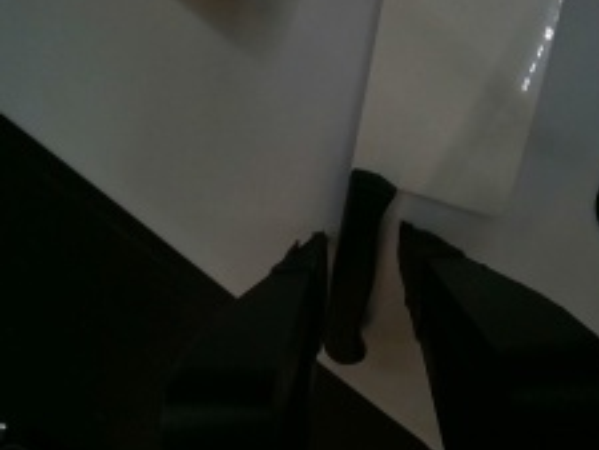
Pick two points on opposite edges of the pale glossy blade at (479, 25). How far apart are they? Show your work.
True span ≈ 5.4 cm
Edge pixels: (384, 6), (549, 39)
Apparent span = √((549 − 384)² + (39 − 6)²) = 168 px
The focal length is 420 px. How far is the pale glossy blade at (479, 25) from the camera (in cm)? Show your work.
Depth = focal length × true span ÷ apparent span = 420 × 5.4 ÷ 168 = 13.5 cm
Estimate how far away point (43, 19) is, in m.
0.151
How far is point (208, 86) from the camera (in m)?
0.151
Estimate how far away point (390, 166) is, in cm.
15.0
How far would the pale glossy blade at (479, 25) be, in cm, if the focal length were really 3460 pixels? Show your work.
Depth = focal length × true span ÷ apparent span = 3460 × 5.4 ÷ 168 = 111.2 cm
